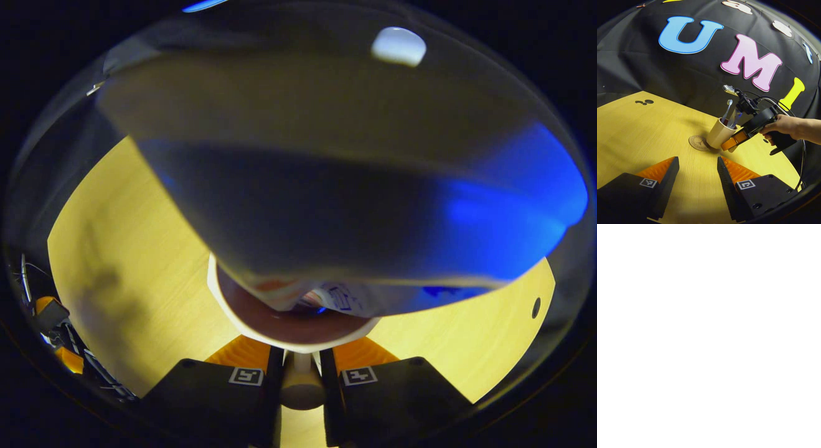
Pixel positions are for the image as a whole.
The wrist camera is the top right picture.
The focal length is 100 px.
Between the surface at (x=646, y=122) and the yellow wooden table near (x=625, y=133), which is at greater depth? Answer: the surface at (x=646, y=122)
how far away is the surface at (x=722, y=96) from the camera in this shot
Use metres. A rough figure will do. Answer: roughly 0.58 metres
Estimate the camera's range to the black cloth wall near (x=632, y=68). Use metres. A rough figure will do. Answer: roughly 0.42 metres
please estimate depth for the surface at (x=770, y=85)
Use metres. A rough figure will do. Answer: roughly 0.53 metres
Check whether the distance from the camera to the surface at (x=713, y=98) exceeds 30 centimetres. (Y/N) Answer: Y
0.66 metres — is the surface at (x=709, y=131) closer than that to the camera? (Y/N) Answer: Y
